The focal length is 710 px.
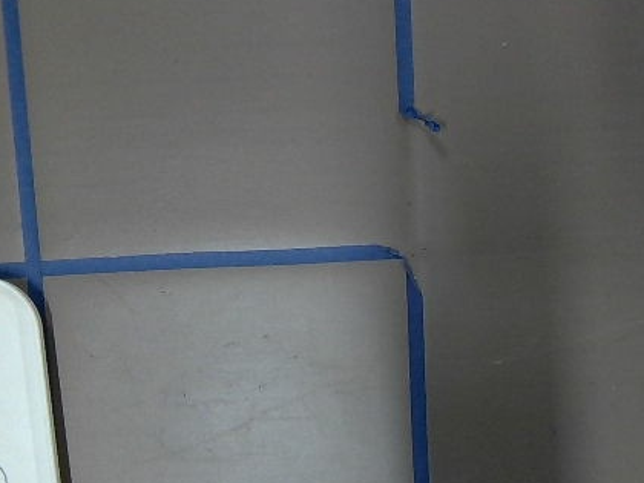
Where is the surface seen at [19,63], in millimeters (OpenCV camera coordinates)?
(-185, -109, 464)

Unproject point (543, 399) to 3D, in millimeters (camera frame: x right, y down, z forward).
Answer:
(142, 102, 443)

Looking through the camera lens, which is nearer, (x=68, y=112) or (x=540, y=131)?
(x=540, y=131)

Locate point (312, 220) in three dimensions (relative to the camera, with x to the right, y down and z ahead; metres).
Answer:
(-0.006, -0.013, 0.451)

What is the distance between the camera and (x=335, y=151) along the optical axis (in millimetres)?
448

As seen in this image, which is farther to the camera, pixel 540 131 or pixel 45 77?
pixel 45 77

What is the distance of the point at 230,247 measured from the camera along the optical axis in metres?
0.46

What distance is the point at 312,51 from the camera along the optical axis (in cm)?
44.5

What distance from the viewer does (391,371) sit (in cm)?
45.2

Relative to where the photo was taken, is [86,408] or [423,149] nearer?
[423,149]

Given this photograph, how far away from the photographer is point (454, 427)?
17.72 inches

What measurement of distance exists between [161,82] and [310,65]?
92mm

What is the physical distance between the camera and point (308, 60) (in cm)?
44.6

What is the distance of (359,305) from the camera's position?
1.482ft

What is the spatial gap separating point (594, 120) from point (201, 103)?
0.798 feet

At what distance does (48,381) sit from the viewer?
47.3cm

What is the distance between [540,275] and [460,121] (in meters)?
0.11

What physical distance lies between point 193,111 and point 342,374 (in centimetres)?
19.0

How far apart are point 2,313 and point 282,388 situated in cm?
18.4

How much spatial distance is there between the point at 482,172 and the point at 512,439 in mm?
173

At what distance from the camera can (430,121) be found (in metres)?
0.44
